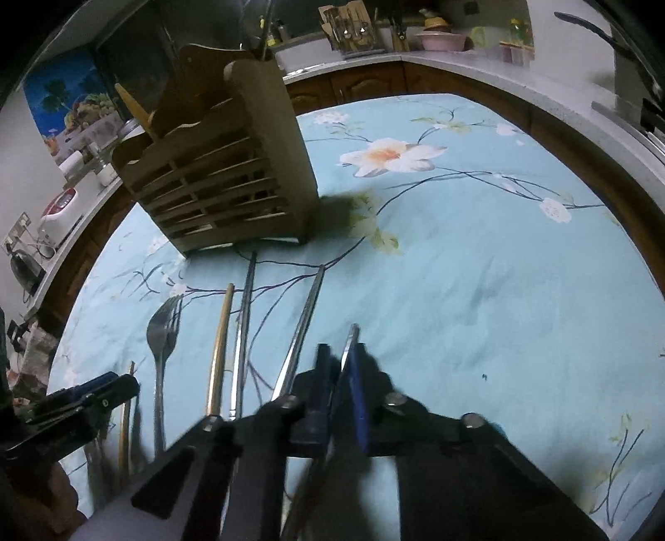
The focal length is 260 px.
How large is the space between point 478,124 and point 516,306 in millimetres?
284

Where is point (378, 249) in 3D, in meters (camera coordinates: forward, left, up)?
(0.168, -0.027, 0.024)

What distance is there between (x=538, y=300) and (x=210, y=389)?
0.668 ft

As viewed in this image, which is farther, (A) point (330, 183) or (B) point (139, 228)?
(B) point (139, 228)

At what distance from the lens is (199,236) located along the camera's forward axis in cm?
20.7

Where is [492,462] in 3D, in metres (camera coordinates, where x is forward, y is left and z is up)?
(0.050, -0.044, -0.050)

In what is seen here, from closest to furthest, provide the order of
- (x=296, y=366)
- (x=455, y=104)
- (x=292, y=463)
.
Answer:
(x=292, y=463) → (x=296, y=366) → (x=455, y=104)

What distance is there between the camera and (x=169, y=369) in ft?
0.503

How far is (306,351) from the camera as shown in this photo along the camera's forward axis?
0.138 meters

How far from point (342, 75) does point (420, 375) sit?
4.369ft

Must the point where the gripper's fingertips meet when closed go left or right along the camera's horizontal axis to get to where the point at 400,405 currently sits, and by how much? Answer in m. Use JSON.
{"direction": "right", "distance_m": 0.019}

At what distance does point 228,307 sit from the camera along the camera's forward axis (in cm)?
17.3

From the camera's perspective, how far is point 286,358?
0.454 ft

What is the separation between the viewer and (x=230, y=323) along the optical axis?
0.165 m

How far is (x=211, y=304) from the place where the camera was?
0.592ft

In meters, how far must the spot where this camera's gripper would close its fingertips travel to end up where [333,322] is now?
0.023

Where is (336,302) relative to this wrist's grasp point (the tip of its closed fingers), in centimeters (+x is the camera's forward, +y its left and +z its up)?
(2.3, 0.1, 2.7)

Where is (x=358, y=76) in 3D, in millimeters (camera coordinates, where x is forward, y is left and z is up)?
(934, -101, 1012)

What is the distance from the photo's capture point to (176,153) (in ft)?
0.447

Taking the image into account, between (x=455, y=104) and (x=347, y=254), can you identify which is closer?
(x=347, y=254)

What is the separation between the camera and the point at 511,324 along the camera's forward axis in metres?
0.113

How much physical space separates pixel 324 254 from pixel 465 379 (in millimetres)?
122

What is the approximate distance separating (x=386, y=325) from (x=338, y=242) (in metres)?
0.075

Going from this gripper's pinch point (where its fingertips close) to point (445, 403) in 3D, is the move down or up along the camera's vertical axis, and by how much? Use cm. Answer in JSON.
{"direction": "down", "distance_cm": 1.8}

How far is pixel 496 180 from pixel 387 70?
47.18 inches

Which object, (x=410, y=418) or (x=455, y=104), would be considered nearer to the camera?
(x=410, y=418)

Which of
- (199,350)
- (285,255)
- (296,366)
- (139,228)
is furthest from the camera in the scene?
(139,228)
